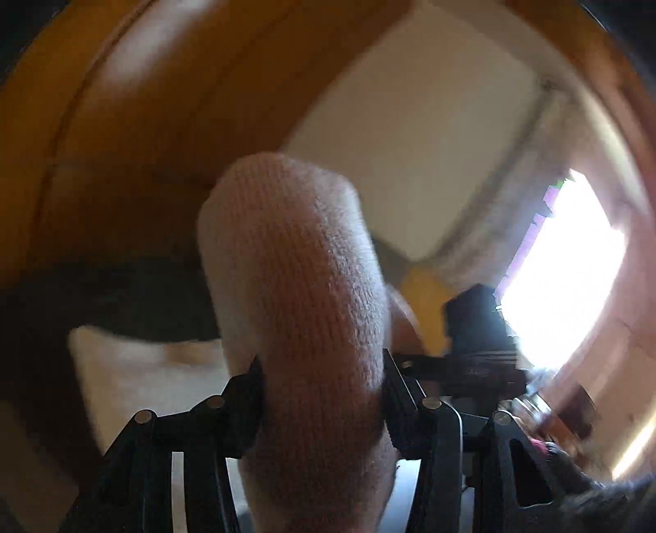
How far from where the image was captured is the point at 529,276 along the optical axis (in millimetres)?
1060

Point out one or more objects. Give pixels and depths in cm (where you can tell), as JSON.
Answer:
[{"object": "pale pink knitted sweater", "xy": [299, 295], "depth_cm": 8.3}, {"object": "bright window", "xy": [566, 279]}, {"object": "pale wall", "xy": [410, 144], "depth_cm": 99.6}]

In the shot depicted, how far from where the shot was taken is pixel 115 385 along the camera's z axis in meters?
0.199

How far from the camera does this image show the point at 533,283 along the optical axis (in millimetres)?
1072

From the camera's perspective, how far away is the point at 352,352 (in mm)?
83

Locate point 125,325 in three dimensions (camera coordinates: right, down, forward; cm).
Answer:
(-29.6, 6.3, 29.1)

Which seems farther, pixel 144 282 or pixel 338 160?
pixel 338 160

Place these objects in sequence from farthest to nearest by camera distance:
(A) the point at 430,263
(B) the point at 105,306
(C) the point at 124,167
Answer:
(A) the point at 430,263, (C) the point at 124,167, (B) the point at 105,306

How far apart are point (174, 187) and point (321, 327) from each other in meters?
0.733

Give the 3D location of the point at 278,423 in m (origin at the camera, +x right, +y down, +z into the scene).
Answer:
(-0.015, 0.048, 0.077)

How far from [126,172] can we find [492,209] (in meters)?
1.400

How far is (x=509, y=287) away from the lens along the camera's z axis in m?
1.024

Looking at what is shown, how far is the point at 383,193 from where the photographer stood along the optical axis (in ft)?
3.620

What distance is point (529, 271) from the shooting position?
1.050 metres

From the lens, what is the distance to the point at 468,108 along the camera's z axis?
0.830m

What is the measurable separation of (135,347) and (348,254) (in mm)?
331

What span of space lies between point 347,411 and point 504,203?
131.7cm

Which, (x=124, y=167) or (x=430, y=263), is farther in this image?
(x=430, y=263)
